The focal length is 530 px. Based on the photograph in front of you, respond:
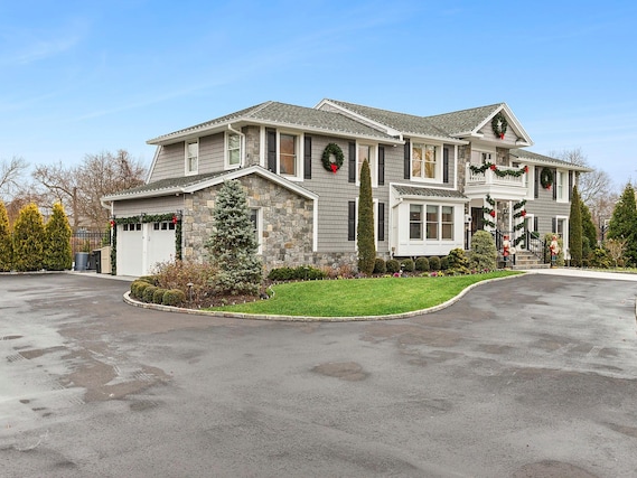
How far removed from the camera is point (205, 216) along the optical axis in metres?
19.0

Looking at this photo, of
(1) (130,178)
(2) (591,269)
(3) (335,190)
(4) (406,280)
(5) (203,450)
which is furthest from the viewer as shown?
(1) (130,178)

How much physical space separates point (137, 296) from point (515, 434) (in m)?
12.0

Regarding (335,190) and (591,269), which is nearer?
(335,190)

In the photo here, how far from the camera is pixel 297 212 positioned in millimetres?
20909

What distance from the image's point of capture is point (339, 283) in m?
17.0

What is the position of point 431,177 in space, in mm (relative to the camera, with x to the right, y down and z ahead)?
(5548, -3021, 26013)

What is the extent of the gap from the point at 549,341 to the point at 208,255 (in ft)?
29.6

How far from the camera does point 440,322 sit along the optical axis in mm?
11312

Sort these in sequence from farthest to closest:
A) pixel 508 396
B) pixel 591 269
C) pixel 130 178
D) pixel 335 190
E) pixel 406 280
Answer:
pixel 130 178 > pixel 591 269 > pixel 335 190 > pixel 406 280 > pixel 508 396

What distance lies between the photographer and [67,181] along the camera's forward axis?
2022 inches

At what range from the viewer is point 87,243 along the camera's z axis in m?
31.1

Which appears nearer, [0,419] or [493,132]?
[0,419]

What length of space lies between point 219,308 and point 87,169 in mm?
42787

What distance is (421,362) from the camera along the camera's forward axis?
7.91 metres

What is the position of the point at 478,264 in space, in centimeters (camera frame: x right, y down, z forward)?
(691, 111, 2288)

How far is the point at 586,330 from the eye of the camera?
1061cm

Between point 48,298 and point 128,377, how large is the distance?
10151 mm

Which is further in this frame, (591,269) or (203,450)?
(591,269)

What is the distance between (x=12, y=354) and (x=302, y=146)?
1493 cm

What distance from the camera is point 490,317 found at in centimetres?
1210

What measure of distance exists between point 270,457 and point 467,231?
23.8 meters

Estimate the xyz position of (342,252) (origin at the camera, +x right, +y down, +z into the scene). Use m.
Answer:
(0.99, 0.57, 22.36)
